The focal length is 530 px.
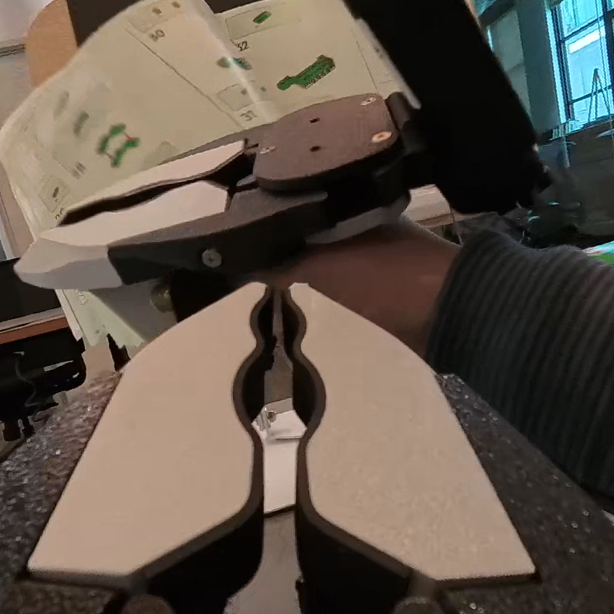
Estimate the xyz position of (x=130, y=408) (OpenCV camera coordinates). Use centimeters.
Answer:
(-3.0, 1.7, 8.6)

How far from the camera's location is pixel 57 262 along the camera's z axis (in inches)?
6.98

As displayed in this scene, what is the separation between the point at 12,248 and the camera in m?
3.465

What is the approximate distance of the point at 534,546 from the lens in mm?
68

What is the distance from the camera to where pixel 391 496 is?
0.073 metres

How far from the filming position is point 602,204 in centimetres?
346.3

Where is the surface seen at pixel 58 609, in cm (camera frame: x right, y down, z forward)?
(-2.9, 3.5, 5.7)

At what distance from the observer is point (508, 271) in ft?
0.520

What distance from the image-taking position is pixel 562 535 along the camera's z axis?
2.73 inches

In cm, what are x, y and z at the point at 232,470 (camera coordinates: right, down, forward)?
(-1.1, 2.4, 7.5)

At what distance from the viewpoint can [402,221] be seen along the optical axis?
0.178 meters

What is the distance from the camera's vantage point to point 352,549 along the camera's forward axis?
6.7cm
